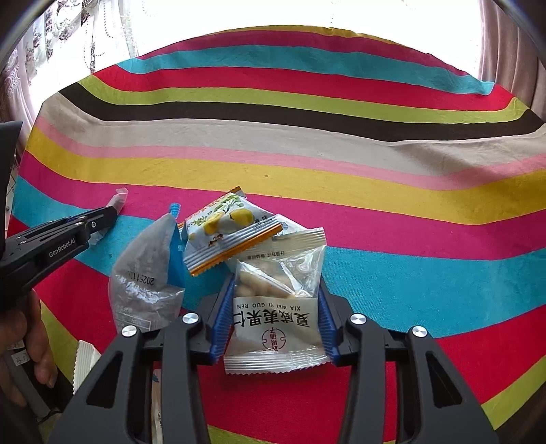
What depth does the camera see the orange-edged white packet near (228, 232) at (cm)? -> 11.0cm, roughly.
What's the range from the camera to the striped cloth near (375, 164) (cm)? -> 20.5cm.
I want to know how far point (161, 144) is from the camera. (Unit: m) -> I'd say 0.238m.
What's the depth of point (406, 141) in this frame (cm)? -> Roughly 21.8cm from the viewpoint.
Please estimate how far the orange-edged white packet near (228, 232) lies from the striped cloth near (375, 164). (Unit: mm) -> About 181mm.
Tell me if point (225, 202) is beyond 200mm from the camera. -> no
